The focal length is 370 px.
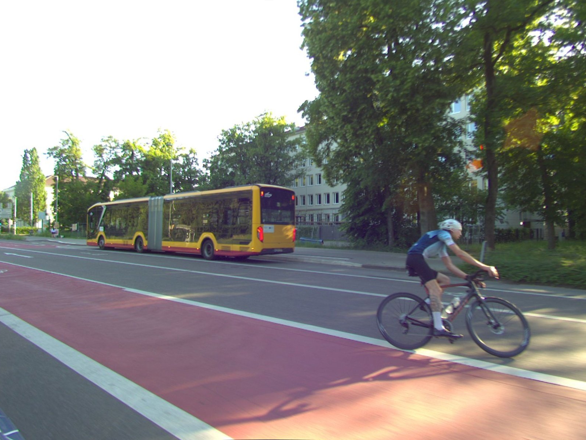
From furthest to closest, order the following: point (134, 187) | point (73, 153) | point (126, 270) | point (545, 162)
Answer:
point (73, 153) > point (134, 187) > point (545, 162) > point (126, 270)

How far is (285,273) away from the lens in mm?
12368

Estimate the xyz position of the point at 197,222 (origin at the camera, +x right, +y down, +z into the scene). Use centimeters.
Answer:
(-547, 16, 2071)

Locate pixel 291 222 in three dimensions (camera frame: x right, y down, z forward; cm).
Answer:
(-10, 10, 1630)

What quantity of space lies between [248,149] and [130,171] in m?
17.5

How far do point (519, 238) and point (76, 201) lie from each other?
56.9 metres

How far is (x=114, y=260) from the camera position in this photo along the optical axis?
1701 cm

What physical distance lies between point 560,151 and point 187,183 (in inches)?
2292

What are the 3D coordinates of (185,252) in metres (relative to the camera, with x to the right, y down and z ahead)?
(-5.34, 1.58, 17.89)

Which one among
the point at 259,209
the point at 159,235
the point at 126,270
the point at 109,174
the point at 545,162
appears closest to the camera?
the point at 126,270

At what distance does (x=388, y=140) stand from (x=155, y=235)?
13153 millimetres

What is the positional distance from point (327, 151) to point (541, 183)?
1384 centimetres

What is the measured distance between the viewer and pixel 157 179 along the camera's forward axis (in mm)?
51948

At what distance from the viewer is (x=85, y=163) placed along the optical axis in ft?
192

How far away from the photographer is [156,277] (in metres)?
10.6

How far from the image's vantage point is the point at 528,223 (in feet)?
150

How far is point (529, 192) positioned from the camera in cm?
2624

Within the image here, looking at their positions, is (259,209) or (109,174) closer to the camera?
(259,209)

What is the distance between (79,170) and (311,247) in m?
52.7

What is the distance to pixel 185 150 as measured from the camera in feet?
248

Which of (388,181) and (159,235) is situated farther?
(159,235)

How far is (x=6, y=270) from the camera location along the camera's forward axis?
1172 centimetres
